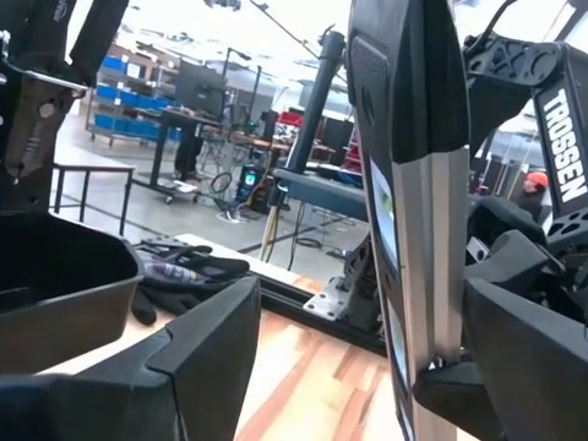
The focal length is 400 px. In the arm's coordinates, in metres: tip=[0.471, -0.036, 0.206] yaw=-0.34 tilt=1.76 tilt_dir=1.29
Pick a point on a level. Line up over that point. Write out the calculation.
Level: pixel (415, 245)
Going straight down, the gripper lands at: (362, 293)
Offset right in the image: about 0.008 m
Offset up in the image: about -0.006 m, after correcting for the viewing angle (in raw pixels, the point is above the landing spot)
Image right, in the arm's axes = (cos(yaw), sin(yaw)) = (cos(-0.34), sin(-0.34)) = (0.943, -0.333)
Image up, in the arm's axes = (-sin(yaw), cos(yaw)) = (0.333, 0.943)
Move = offset right * image right + offset up * image up = 0.008 * (0.943, -0.333) + (-0.006) * (0.333, 0.943) = (0.006, -0.008) m
New position = tip + move = (0.471, -0.036) + (0.006, -0.008) = (0.477, -0.044) m
Distance to move = sqrt(0.006^2 + (-0.008)^2) = 0.010 m
Lined up before the move (within 0.02 m)? 0.010 < 0.02, so yes
